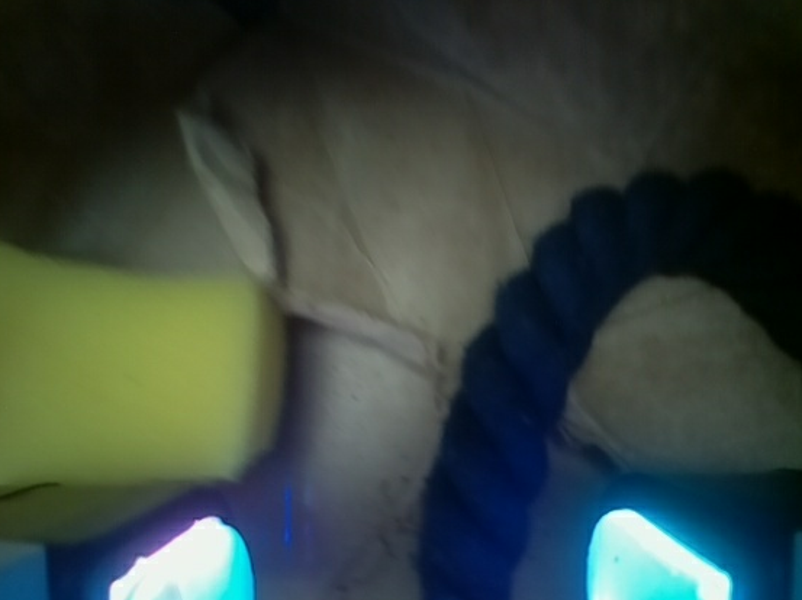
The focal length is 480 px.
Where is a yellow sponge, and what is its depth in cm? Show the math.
Location: (103, 376)
Edges: (122, 273), (122, 481)
Span in the image = 481 - 273 = 208 px
Physical span ≈ 2.8 cm
Distance = focal length × physical span / span in the image = 480 × 2.8 / 208 = 6.5 cm
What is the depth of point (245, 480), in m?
0.08
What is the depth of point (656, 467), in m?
0.08
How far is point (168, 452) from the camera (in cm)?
6.0
